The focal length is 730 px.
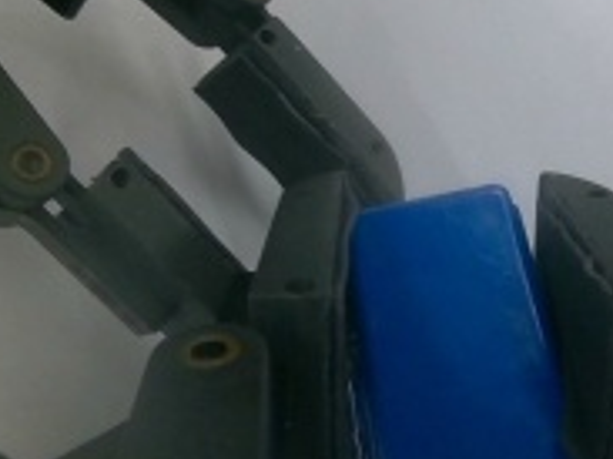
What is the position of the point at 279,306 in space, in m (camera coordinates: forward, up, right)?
(0.072, -0.007, -0.002)

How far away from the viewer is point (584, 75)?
0.181 meters

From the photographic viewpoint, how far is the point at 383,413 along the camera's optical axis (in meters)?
0.076

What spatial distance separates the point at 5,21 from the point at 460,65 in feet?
0.394

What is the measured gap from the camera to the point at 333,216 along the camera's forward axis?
0.087 metres

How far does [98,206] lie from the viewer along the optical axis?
104 millimetres

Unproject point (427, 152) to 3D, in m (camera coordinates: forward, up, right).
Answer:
(0.171, 0.019, 0.029)

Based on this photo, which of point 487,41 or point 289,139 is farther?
point 487,41

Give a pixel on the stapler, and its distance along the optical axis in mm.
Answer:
[457, 407], 74 mm

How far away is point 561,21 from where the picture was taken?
191mm

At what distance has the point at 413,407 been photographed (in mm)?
75

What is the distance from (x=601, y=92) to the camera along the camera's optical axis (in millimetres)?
179

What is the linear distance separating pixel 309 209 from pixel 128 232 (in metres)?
0.030

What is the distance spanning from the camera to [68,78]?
0.186 metres

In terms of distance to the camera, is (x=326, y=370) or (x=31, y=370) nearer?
(x=326, y=370)

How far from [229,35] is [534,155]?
8.1cm

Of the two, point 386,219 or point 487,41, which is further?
point 487,41
